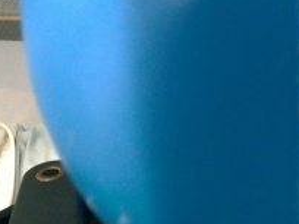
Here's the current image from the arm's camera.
Would you say the blue bottle wall @ x=255, y=90 sits under 20 mm away from the camera?
No

Estimate the true distance between the surface at x=296, y=154 and the blue bottle wall @ x=255, y=90. Measure in millimetres.
About 13 mm

How far does the surface at x=283, y=167 lie from the point of view of this shot in millimetres?
About 50 mm

